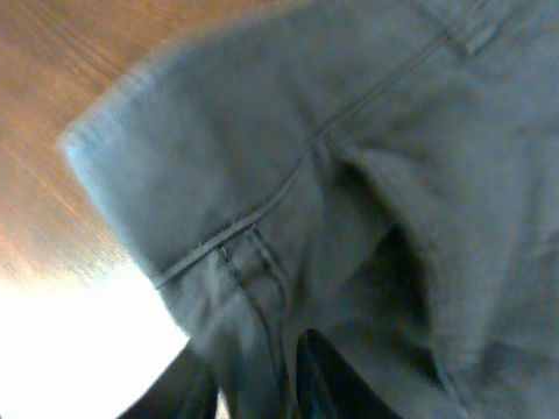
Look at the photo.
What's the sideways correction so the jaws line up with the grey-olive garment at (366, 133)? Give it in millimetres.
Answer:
52 mm to the right.
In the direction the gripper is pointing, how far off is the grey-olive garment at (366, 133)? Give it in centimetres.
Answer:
Roughly 11.1 cm.
